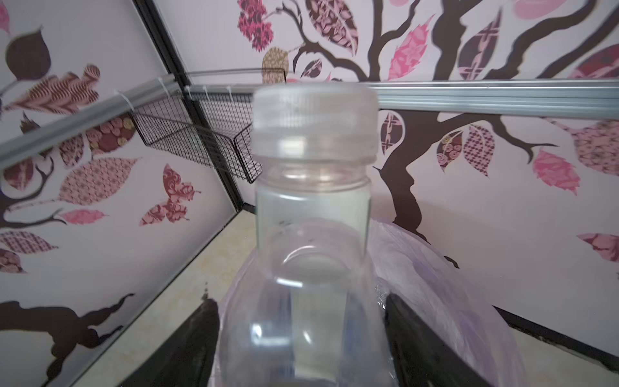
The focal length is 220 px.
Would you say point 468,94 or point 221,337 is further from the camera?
point 468,94

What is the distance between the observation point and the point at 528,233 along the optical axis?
36.1 centimetres

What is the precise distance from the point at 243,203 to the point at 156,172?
12.67 inches

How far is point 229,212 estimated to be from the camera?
84.3 cm

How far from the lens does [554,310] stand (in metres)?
0.406

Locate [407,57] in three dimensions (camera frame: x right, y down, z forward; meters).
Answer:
(0.150, -0.166, 0.304)

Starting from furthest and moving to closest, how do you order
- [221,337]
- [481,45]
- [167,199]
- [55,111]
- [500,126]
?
[167,199] → [55,111] → [500,126] → [481,45] → [221,337]

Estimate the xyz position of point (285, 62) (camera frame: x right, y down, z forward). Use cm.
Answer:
(-2.9, -21.4, 40.8)

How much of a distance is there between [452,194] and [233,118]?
20.46 inches

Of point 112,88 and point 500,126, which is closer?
point 500,126

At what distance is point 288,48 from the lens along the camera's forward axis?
1.276 feet

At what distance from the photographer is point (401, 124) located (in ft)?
1.211

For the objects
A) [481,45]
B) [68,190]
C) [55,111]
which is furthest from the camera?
[68,190]

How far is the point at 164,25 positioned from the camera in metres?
0.512

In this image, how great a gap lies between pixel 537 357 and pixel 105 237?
0.932 metres

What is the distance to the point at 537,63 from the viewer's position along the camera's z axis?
0.243 metres

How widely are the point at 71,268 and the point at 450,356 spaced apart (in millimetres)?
732

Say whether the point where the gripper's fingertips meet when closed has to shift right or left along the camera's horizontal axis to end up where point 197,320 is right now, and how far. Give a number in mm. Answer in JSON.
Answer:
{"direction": "left", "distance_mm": 37}

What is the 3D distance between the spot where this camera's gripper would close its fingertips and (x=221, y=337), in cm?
5.0

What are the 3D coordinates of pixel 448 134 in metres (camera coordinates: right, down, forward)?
(0.232, -0.072, 0.340)

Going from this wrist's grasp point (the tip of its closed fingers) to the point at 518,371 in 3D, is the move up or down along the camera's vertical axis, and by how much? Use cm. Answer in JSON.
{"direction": "down", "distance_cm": 8.8}

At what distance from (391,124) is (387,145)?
43mm

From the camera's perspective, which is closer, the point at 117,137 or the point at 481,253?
the point at 481,253

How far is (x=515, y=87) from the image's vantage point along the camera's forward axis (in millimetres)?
244

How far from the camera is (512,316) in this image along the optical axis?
44.2 cm

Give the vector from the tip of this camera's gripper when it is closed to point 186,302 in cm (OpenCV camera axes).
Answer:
(-30.4, 24.7, 48.7)

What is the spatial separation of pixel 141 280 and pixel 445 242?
31.65 inches
